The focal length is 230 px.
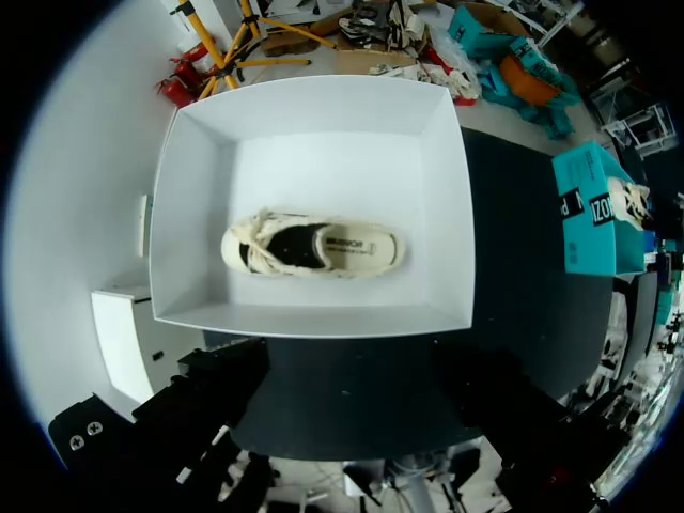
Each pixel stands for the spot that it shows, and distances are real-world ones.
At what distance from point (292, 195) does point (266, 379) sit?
0.320m

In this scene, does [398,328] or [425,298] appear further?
[425,298]

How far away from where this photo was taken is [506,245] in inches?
13.75

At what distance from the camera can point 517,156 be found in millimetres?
348

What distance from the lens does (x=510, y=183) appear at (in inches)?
13.72

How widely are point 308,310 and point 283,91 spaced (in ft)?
1.020

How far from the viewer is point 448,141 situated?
23.6 cm

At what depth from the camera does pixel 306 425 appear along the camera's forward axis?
346 mm

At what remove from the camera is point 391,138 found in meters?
0.344

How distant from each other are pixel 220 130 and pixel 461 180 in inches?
14.88

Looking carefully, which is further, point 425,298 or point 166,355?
point 166,355

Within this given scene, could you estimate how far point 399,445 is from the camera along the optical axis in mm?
349

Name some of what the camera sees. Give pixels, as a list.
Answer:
- cream lace-up shoe (311, 247)

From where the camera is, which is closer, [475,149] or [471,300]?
[471,300]

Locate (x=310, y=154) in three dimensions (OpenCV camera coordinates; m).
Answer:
(-0.064, -0.180, 0.342)

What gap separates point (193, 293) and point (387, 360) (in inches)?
13.21

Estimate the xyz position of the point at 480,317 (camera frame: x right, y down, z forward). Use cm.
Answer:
(23.6, 9.9, 34.9)

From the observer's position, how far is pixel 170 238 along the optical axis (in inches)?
9.53
